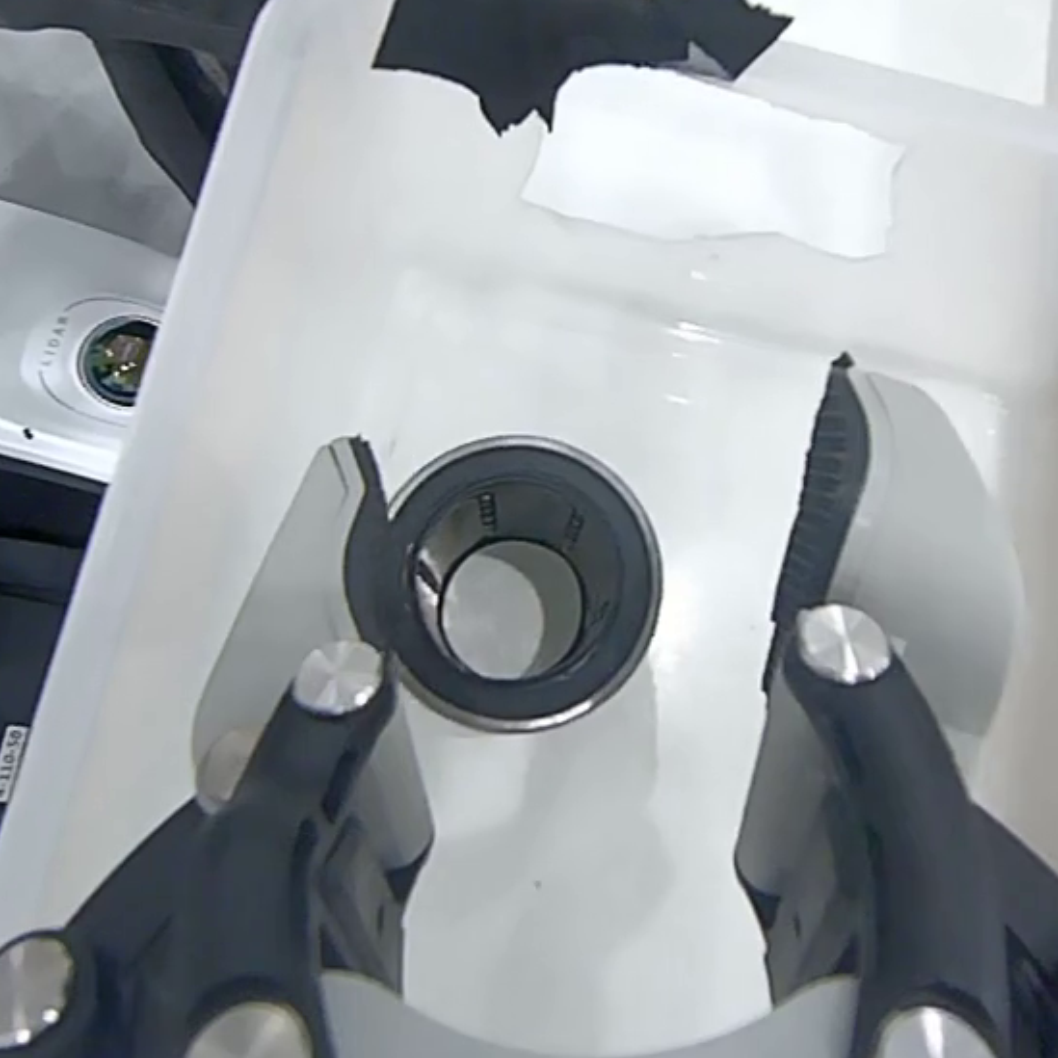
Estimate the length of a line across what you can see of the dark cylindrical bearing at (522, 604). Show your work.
Physical size ≈ 5.0 cm
Endpoints: (522, 440), (522, 729)
Size in pixels = 729 - 440 = 289 px
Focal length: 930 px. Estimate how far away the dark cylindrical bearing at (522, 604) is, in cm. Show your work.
Distance = focal length · physical size / size in pixels = 930 · 5.0 / 289 = 16.1 cm
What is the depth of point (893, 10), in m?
0.284
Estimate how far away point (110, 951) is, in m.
0.072
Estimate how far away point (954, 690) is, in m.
0.096
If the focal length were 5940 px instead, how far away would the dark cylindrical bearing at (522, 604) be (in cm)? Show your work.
Distance = focal length · physical size / size in pixels = 5940 · 5.0 / 289 = 102.8 cm
